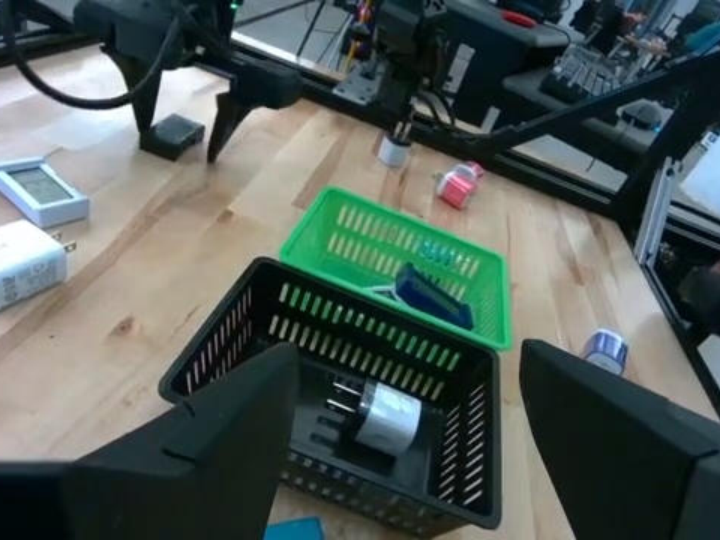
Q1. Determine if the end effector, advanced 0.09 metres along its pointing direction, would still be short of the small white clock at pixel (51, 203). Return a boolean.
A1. True

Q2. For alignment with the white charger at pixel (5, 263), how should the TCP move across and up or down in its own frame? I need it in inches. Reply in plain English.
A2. To line the gripper up with the white charger at pixel (5, 263) in its own frame, it should move 8.0 inches to the left and 1.0 inches down.

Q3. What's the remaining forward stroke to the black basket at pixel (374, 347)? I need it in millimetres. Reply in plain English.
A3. Looking down the gripper's axis, the fingertips are behind the black basket at pixel (374, 347) by 165 millimetres.

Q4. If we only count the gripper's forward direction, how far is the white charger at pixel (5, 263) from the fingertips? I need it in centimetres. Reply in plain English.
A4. Moving straight along its axis, the tool tip reaches the level of the white charger at pixel (5, 263) after 14.4 centimetres.

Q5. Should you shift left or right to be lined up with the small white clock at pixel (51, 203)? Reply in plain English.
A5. In the photo, the small white clock at pixel (51, 203) is found to the left of the gripper.

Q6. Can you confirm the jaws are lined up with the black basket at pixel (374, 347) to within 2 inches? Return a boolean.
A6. False

